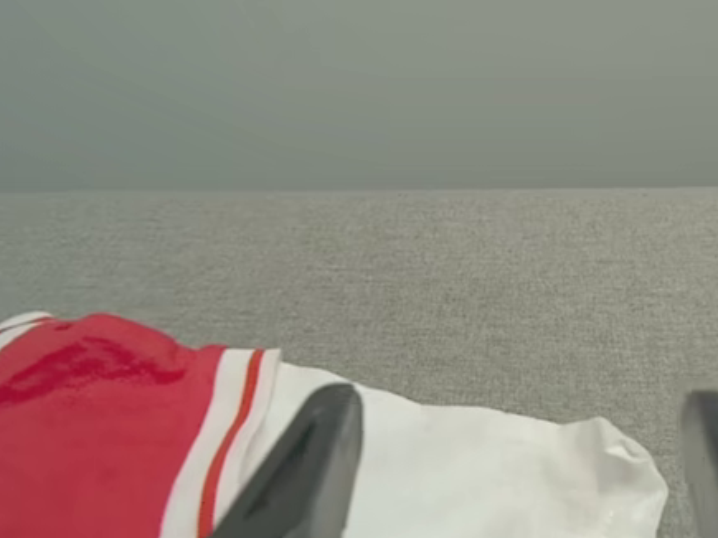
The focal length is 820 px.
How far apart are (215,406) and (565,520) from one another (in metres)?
0.102

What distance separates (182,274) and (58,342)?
0.242 ft

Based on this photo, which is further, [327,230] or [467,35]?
[467,35]

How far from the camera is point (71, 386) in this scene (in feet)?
0.797

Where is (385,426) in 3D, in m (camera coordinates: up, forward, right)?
(-0.045, 0.227, 0.008)

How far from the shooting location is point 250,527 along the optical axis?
0.083m

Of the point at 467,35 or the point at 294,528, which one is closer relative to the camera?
the point at 294,528

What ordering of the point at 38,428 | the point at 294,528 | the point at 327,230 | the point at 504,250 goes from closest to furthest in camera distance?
the point at 294,528 → the point at 38,428 → the point at 504,250 → the point at 327,230

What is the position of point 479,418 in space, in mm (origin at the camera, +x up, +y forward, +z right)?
(-43, 226, 34)

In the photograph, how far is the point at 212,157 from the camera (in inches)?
24.71

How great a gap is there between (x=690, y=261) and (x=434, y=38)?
0.952 ft

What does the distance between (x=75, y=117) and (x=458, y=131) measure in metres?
0.281

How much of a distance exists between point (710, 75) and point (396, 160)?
222 millimetres

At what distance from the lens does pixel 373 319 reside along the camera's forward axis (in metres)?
0.279

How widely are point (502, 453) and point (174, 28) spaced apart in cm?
44.7

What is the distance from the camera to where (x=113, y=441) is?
8.84 inches

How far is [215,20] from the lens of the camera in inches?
22.21

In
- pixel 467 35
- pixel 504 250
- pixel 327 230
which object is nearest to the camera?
pixel 504 250

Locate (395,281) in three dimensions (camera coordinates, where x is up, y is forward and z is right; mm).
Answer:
(-5, 300, 14)

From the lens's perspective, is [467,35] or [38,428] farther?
[467,35]

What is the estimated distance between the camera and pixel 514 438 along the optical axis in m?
0.216

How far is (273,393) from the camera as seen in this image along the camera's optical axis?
237 mm

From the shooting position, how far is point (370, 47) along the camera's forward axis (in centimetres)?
54.8
